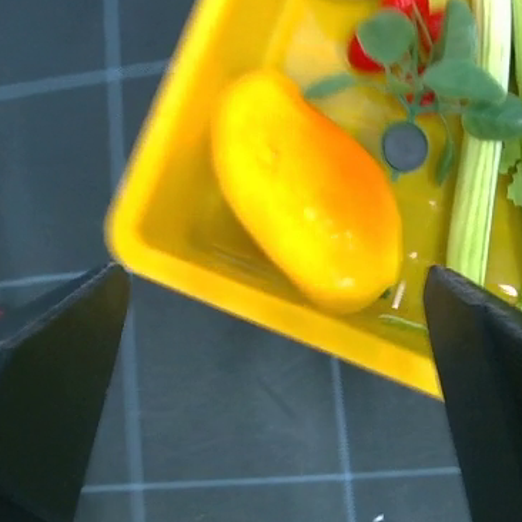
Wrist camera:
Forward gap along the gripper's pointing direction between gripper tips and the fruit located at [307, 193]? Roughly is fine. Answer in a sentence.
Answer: Measured along the approach axis, the fingertips are short of the fruit located at [307, 193] by 7 cm.
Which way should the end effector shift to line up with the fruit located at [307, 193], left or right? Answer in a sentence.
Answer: The lateral correction needed for the fruit located at [307, 193] is to the right.
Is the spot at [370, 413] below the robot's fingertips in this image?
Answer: Yes.
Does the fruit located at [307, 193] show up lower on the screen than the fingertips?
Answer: No.
